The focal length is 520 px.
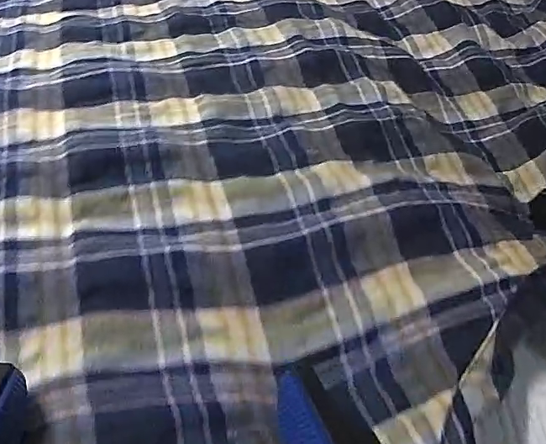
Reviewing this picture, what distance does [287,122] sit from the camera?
7.29 inches

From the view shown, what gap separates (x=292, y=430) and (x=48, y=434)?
0.054 m

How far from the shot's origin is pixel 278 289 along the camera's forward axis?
0.139 m

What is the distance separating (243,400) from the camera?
0.115 meters

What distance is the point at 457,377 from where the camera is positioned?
123 mm

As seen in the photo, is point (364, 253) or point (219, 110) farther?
point (219, 110)

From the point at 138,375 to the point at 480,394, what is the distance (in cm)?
8.6

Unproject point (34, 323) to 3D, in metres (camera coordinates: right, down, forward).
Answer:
(-0.059, 0.025, 0.117)

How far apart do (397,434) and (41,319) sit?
0.092m

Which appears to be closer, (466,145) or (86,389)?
(86,389)

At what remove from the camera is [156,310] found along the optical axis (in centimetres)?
12.7

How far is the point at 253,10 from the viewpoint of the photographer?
0.233 meters

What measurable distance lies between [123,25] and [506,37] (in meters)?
0.203

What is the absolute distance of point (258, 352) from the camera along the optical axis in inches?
4.92

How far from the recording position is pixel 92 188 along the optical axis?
15.0 cm

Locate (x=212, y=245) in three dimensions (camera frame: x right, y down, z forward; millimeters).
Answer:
(-17, 6, 144)

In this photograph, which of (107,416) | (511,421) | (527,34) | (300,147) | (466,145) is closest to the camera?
(107,416)

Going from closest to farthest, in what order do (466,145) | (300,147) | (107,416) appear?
(107,416) < (300,147) < (466,145)

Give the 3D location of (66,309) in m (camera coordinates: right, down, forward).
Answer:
(-0.052, 0.022, 0.122)

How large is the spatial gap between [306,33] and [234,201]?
0.107 meters

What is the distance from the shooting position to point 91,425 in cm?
10.3

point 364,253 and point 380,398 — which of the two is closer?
point 380,398
